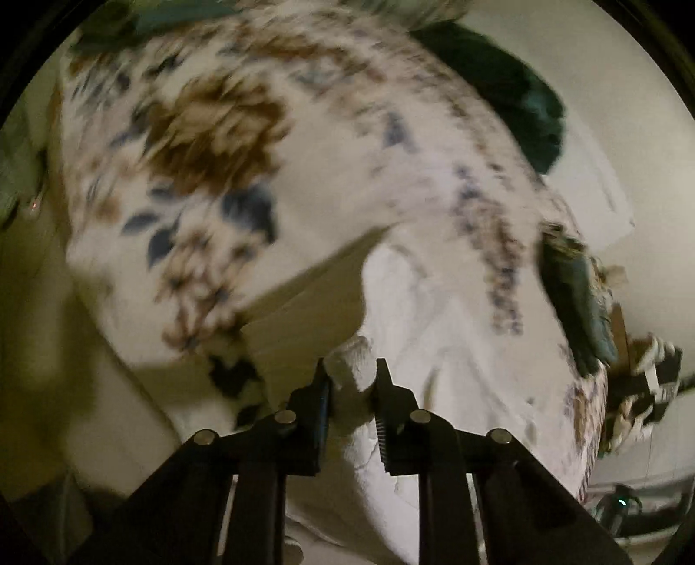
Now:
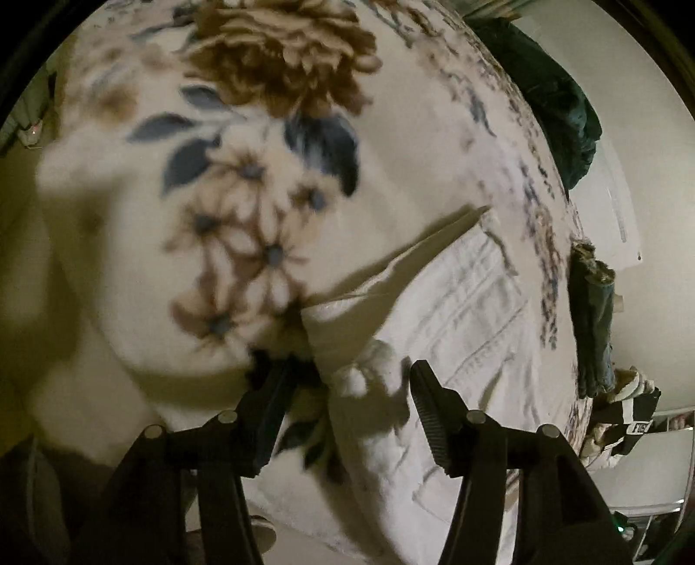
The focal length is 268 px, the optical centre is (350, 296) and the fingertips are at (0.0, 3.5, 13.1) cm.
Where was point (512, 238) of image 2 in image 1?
[429, 244]
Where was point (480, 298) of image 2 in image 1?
[398, 303]
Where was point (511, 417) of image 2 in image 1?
[468, 405]
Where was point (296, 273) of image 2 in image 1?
[237, 305]
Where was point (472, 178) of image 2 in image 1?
[380, 201]
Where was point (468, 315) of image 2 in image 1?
[388, 320]
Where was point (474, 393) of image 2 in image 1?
[416, 389]
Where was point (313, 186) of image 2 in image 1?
[245, 243]
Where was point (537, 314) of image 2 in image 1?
[479, 306]
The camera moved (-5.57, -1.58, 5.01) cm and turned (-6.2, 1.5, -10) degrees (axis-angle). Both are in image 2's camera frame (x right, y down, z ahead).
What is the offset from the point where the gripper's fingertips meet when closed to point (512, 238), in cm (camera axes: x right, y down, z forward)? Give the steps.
Same point in image 1: (429, 244)
Lens distortion: too large to triangulate
Estimated depth ~ 22.4 cm
Right of the camera ~ 15.9 cm
Down from the camera ~ -5.7 cm
From the fingertips = (right, down, depth) - fingertips = (15.9, -5.7, 22.4) - (0.0, 3.5, 13.1) = (15.9, -9.2, 9.3) cm
If I closed now, would that point be between the fingertips? no
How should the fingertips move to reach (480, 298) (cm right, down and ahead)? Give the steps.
Same point in image 1: (398, 303)
Lens distortion: too large to triangulate
Estimated depth ~ 17.4 cm
Right of the camera ~ 9.3 cm
Down from the camera ~ 0.1 cm
From the fingertips = (right, down, depth) - fingertips = (9.3, 0.1, 17.4) - (0.0, 3.5, 13.1) = (9.3, -3.4, 4.3) cm
If I closed now, would that point be between the fingertips? no
